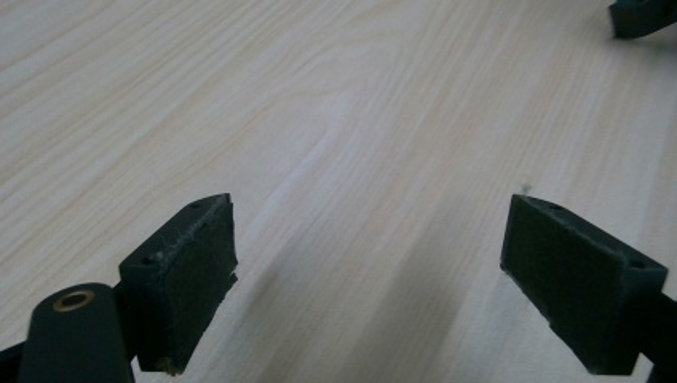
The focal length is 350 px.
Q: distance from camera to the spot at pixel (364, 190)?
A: Roughly 0.135 metres.
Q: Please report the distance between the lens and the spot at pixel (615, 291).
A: Roughly 0.063 metres.
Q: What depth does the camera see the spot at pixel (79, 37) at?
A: Roughly 0.166 metres.
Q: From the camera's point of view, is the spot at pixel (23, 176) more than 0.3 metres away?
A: No.
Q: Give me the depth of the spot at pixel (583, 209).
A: Roughly 0.135 metres.
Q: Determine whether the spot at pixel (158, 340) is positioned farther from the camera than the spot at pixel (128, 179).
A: No.
